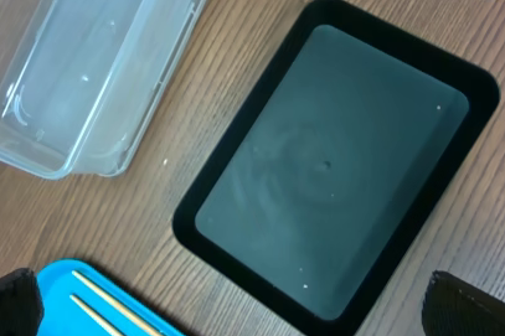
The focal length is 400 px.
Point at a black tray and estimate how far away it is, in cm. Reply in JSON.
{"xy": [309, 201], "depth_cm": 38.6}
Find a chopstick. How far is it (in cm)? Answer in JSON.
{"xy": [149, 330], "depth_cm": 39.5}
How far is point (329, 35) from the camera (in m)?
0.403
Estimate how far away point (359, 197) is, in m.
0.377
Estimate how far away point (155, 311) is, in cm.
40.4
